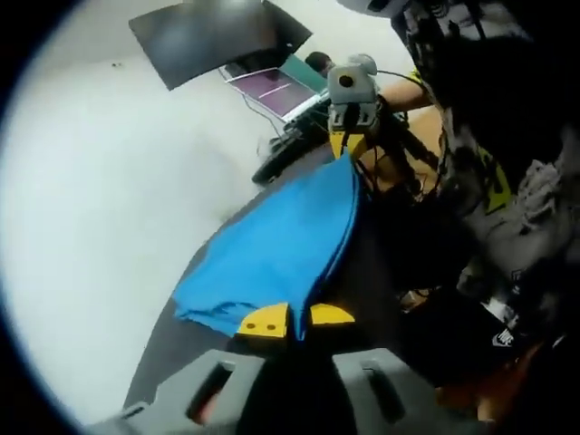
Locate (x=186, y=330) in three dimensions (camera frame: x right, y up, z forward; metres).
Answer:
(-0.186, -0.195, 0.251)

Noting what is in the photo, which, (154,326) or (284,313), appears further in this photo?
(154,326)

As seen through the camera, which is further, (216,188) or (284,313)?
(216,188)

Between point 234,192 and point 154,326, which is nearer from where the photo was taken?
point 154,326

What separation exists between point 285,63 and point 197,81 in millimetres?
1269

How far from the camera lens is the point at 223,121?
4.497ft

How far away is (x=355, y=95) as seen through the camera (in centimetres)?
24.1

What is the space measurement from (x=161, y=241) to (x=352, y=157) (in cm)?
75.4

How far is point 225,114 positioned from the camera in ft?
4.768

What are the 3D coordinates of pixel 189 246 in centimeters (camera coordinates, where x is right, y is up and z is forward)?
(-45.1, -12.7, 73.8)

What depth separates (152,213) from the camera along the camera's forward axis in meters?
0.647

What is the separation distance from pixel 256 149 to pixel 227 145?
356 mm

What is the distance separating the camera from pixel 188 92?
1151 mm

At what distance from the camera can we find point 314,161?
1.403 ft

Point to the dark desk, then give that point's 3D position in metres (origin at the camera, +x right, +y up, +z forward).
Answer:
[172,340], at (-0.234, -0.237, 0.257)

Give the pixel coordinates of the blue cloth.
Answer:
(272,249)

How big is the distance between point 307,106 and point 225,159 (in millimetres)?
813

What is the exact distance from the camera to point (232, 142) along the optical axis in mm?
1350

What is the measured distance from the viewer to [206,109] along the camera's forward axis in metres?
1.258
